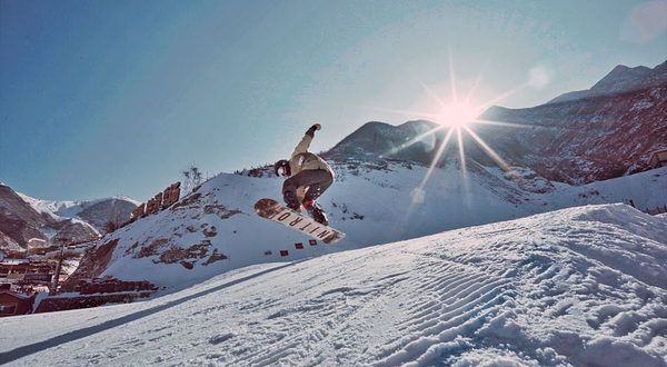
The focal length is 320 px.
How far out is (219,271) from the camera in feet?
50.6

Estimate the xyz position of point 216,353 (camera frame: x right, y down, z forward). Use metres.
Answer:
(-1.05, 1.52, 2.87)

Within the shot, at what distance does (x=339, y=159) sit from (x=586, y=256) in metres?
31.4

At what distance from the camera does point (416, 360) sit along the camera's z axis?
6.01 ft

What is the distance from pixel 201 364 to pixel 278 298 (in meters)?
2.23

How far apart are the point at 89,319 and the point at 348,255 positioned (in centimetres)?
680

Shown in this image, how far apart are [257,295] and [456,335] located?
4487 mm

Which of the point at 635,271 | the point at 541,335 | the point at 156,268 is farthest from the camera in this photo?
the point at 156,268

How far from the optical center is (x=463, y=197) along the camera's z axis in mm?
29172

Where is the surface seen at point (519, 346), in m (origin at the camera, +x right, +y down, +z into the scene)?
(1.02, 0.90, 1.76)

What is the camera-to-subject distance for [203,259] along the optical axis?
16.8 metres

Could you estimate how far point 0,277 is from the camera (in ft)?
88.7

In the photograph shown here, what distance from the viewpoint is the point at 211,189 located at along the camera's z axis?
23.0 meters

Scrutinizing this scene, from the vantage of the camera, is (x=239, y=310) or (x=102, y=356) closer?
(x=102, y=356)

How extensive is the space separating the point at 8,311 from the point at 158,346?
62.0 feet

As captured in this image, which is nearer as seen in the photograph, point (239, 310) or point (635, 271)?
point (635, 271)

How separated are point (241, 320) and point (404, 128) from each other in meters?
59.1

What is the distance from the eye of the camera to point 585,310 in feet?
6.75

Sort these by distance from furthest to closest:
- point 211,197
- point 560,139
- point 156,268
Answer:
point 560,139
point 211,197
point 156,268

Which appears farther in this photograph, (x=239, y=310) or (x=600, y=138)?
(x=600, y=138)

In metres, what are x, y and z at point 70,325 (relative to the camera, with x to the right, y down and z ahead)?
(-5.83, 3.14, 7.12)

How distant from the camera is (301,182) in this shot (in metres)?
7.20

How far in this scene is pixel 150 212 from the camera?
24.5 meters
